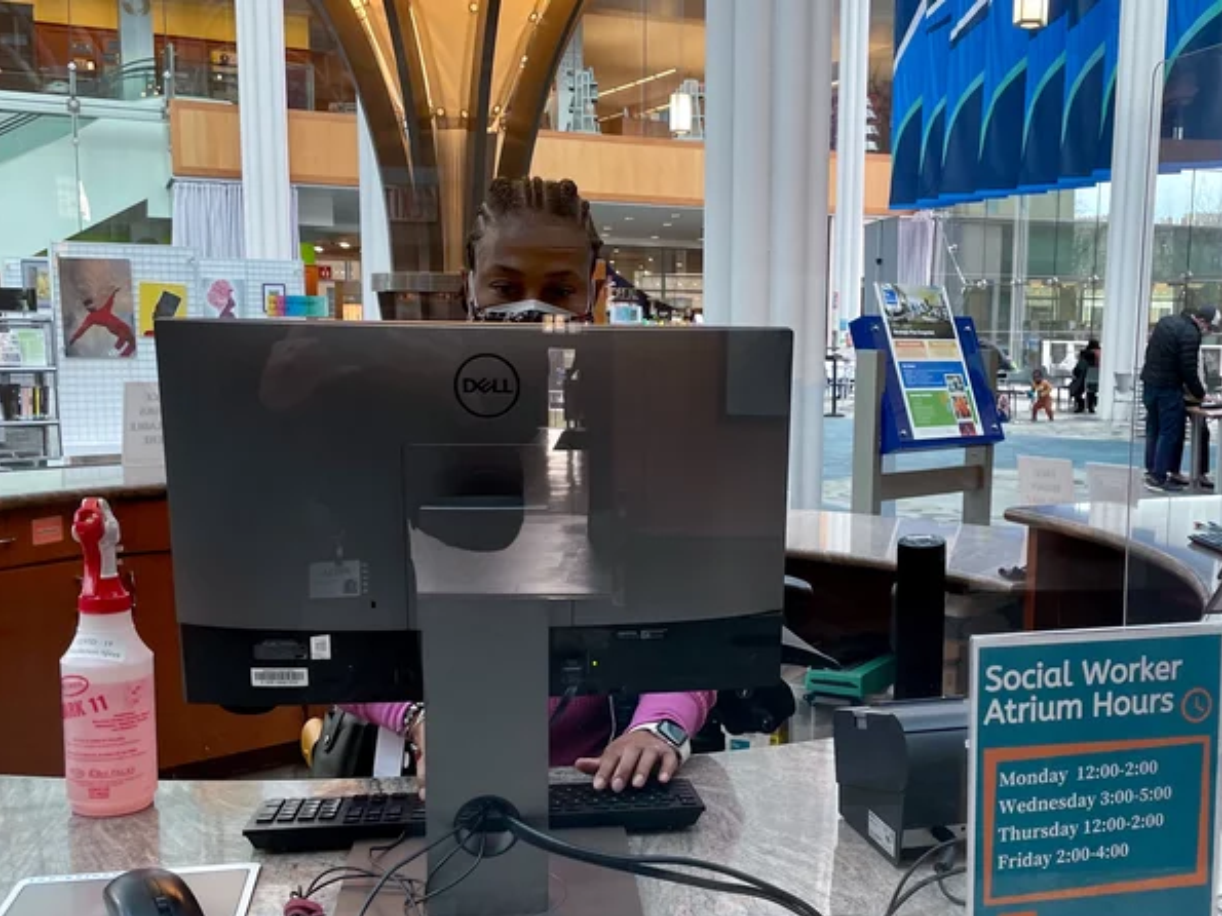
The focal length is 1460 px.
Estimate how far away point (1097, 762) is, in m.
1.075
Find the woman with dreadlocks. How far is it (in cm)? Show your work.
Position in the image: (553, 282)
Endpoints: (522, 183), (596, 787)
Size in the image = √((596 − 522)² + (787 − 183)²) = 609 px
Real size ≈ 84.0 cm
Distance from the camera = focal length × real size ÷ size in the image = 1460 × 84.0 ÷ 609 = 201.4 cm
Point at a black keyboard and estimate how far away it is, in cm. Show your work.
Position in the image: (413, 814)
Endpoints: (245, 826), (705, 806)
Size in the image = √((705 − 245)² + (826 − 806)²) = 460 px
Real size ≈ 43.8 cm
Distance from the camera = focal length × real size ÷ size in the image = 1460 × 43.8 ÷ 460 = 139.0 cm
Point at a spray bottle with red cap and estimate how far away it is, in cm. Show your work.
Position in the image: (107, 682)
Endpoints: (95, 498), (116, 814)
Size in the image = √((116 − 95)² + (814 − 498)²) = 317 px
Real size ≈ 28.8 cm
Distance from the camera = focal length × real size ÷ size in the image = 1460 × 28.8 ÷ 317 = 132.6 cm
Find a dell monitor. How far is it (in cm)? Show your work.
Position in the image: (442, 454)
Endpoints: (171, 504), (781, 498)
Size in the image = √((781 − 171)² + (504 − 498)²) = 610 px
Real size ≈ 51.9 cm
Distance from the camera = focal length × real size ÷ size in the image = 1460 × 51.9 ÷ 610 = 124.2 cm
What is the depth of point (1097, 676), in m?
1.072
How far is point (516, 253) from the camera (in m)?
2.018
